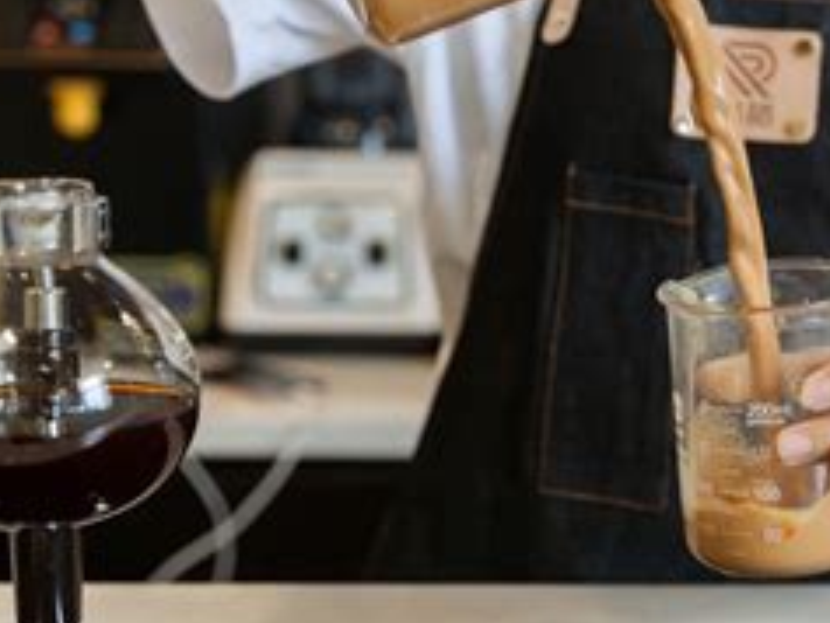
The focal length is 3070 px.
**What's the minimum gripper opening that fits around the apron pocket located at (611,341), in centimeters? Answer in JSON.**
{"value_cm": 6}

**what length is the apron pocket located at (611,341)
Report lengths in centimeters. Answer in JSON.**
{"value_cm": 15}

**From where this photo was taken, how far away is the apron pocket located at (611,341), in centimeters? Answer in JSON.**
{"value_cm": 141}

